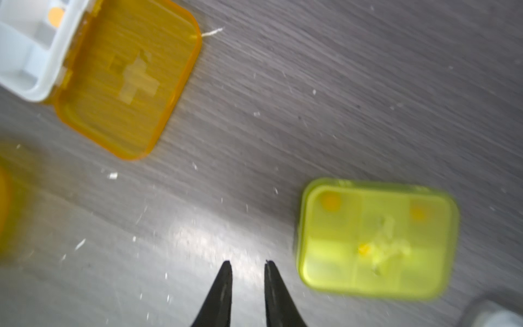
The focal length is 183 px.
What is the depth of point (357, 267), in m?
0.133
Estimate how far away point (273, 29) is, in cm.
12.2
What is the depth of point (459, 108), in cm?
12.3
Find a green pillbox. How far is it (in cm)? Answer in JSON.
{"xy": [377, 240], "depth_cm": 13.1}
